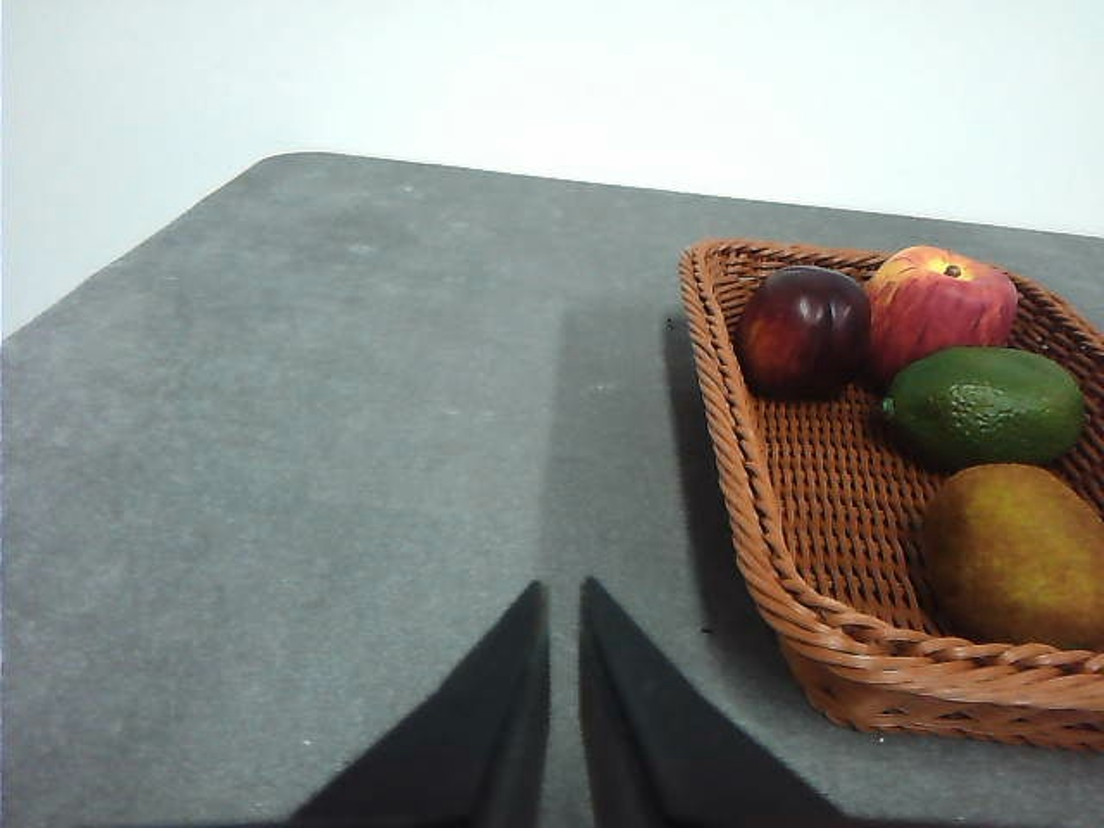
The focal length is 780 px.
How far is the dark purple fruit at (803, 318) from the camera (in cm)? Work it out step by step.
True size ≈ 6.3 cm
Edge pixels: (803, 266), (803, 397)
Size in the image = 397 - 266 = 131 px
Distance from the camera = focal length × true size / size in the image = 780 × 6.3 / 131 = 37.5 cm
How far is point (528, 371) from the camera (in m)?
0.411
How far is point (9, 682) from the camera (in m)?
0.228
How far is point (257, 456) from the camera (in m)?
0.329
